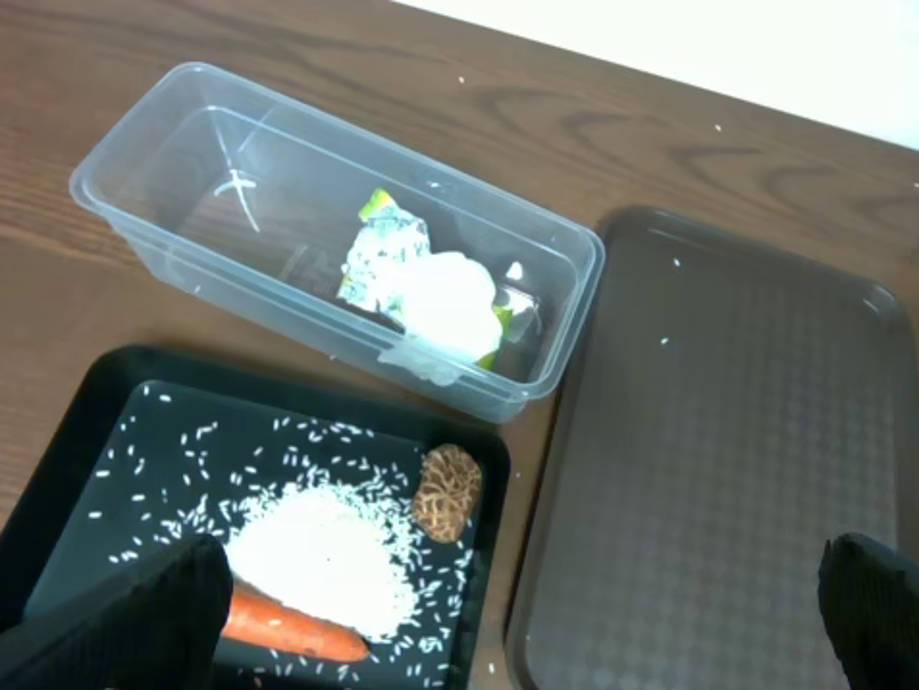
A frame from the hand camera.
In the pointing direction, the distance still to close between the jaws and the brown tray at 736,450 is 0.33 meters.
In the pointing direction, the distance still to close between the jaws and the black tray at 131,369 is 0.29 meters.
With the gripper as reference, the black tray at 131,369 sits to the left.
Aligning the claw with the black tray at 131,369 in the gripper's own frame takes 0.26 meters to the left and 0.12 meters down.
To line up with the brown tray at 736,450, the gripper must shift right.
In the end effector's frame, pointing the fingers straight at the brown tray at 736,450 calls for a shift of 0.16 meters to the right and 0.22 meters down.
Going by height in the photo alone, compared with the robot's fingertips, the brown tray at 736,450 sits higher.
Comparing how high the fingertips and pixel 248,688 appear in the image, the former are higher.
